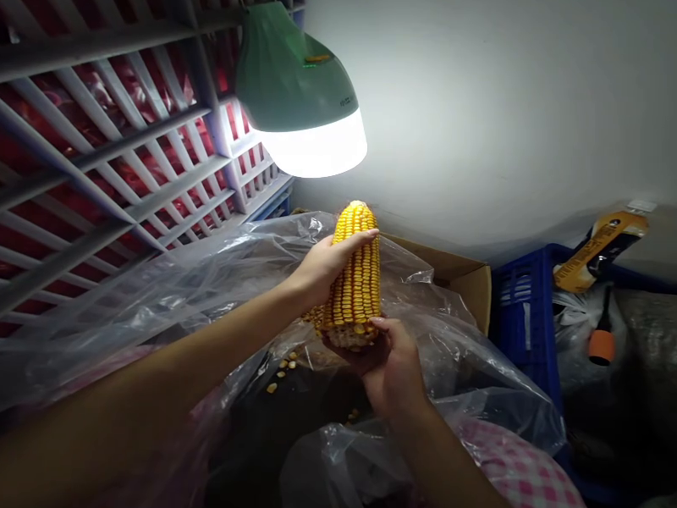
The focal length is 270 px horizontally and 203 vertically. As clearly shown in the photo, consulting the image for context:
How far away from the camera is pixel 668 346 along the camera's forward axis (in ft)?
1.162

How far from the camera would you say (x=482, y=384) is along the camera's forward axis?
0.435m

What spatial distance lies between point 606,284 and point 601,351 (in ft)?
0.685

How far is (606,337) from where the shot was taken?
37.4cm

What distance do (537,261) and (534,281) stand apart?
5.8cm

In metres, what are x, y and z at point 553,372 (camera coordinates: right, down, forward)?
(0.298, 0.218, 0.339)

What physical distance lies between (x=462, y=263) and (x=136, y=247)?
553 millimetres

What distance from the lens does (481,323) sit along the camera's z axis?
48.8cm

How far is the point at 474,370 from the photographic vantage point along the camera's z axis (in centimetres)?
43.0

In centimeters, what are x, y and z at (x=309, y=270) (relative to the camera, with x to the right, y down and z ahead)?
(-2.5, 2.0, 25.4)

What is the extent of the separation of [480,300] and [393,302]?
0.186 meters

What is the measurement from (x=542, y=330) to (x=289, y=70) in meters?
0.525

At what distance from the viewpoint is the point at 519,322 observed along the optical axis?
45.1 centimetres

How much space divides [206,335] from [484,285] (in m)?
0.514

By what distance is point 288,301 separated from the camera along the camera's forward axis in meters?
0.242

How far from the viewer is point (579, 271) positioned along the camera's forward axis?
1.320 ft

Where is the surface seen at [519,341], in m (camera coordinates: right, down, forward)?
(0.315, 0.203, 0.433)

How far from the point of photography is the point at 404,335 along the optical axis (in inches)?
9.06
